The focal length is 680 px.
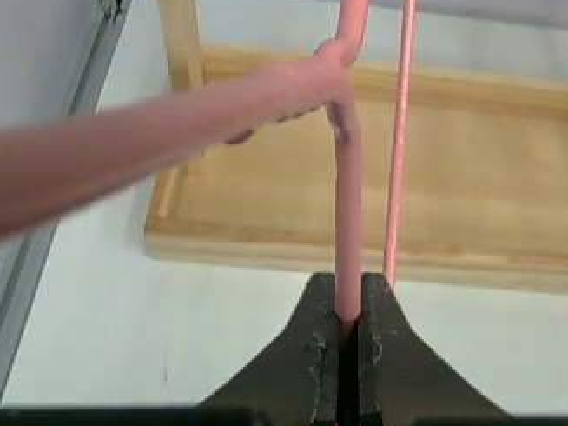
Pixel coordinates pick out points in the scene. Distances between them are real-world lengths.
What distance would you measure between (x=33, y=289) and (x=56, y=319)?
0.038 m

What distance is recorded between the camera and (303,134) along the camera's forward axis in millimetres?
721

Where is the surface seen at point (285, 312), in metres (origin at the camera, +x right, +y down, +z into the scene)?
(0.003, 0.090, 0.626)

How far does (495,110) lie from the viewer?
2.455 ft

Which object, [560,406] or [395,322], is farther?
[560,406]

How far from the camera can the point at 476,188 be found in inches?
27.46

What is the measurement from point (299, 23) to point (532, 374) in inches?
19.04

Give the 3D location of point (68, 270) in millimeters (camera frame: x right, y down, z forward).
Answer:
(-194, 52, 643)

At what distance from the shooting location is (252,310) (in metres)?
0.626

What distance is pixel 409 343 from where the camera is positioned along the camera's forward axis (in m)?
0.100

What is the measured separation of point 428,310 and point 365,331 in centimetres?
54.2

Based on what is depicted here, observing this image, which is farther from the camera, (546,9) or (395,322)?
(546,9)

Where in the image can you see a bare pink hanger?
(346,200)

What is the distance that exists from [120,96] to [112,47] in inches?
3.73

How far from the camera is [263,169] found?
0.698 metres

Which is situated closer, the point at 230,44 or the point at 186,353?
the point at 186,353

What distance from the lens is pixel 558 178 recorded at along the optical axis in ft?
2.319

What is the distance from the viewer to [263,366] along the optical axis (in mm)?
93
